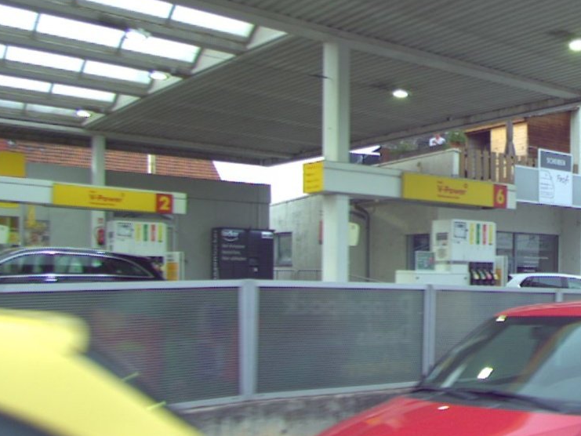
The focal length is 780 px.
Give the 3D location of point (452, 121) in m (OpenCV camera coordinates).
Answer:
(4.00, -2.30, 19.05)

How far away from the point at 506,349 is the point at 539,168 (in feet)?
58.8

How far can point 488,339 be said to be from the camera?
4.29 m

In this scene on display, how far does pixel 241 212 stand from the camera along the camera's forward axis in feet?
83.2

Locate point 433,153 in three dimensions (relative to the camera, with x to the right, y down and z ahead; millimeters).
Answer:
(4034, -1754, 21711)

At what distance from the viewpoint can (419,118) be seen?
63.9ft

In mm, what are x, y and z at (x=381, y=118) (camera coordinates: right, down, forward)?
(2319, -2401, 19574)

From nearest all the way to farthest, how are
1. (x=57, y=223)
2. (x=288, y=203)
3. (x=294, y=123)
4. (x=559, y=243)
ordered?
(x=294, y=123), (x=57, y=223), (x=559, y=243), (x=288, y=203)

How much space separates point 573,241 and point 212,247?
37.3ft

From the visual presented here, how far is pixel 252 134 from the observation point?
74.0 ft

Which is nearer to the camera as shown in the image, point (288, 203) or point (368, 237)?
point (368, 237)

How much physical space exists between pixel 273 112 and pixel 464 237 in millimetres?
7402

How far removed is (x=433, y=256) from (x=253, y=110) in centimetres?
757

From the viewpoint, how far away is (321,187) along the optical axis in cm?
1205

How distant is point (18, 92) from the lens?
63.2 feet

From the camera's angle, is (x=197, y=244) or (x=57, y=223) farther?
(x=197, y=244)

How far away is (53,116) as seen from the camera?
21975 mm

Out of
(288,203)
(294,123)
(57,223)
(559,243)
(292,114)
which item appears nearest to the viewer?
(292,114)

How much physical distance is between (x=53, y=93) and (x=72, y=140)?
4.74m

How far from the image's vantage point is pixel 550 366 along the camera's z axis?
5.04 m

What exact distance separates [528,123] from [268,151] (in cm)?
810

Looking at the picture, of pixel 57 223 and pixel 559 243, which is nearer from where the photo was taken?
pixel 57 223

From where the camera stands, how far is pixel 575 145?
2383 centimetres
